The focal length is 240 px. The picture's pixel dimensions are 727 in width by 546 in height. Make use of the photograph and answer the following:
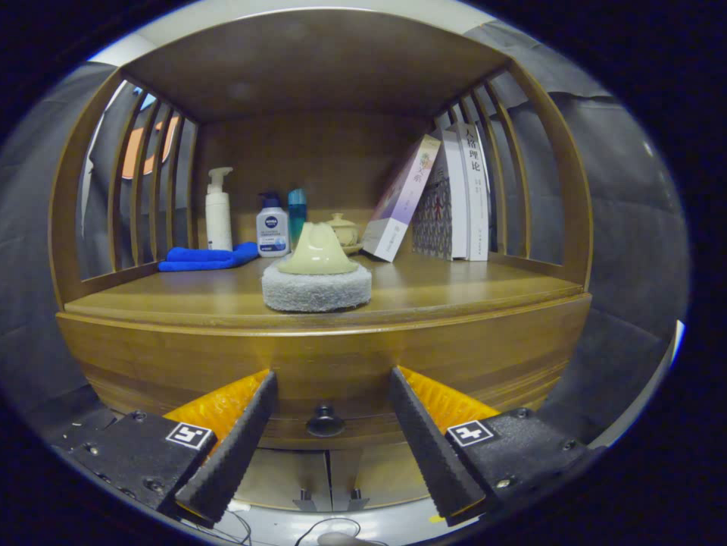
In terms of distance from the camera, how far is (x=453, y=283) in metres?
0.213

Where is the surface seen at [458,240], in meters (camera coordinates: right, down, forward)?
(0.147, -0.056, 0.352)

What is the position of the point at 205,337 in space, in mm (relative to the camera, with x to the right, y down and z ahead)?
(-92, 44, 117)

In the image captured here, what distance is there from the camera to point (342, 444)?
0.144 m

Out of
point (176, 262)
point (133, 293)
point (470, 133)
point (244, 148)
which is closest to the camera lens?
point (133, 293)

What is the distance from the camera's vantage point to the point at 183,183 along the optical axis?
0.359m

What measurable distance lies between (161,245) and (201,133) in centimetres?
30.8

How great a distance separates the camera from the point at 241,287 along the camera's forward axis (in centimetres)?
20.1

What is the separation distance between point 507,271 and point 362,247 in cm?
24.6

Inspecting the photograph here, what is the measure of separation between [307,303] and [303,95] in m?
0.470

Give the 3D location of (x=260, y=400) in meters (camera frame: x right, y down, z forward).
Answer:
(-0.049, 0.074, 0.099)

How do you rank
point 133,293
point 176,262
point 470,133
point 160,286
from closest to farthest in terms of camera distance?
1. point 133,293
2. point 160,286
3. point 176,262
4. point 470,133

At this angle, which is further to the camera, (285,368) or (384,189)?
(384,189)

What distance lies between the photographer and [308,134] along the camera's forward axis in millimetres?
417

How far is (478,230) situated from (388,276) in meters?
0.204

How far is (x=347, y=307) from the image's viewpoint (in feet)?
0.490

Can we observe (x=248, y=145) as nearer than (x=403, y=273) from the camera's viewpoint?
No

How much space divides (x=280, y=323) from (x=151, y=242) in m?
0.328

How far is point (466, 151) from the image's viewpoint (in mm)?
323

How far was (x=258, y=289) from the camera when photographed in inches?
7.70

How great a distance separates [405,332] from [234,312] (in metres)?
0.105

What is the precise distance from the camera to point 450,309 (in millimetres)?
151

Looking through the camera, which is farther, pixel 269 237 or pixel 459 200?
pixel 269 237
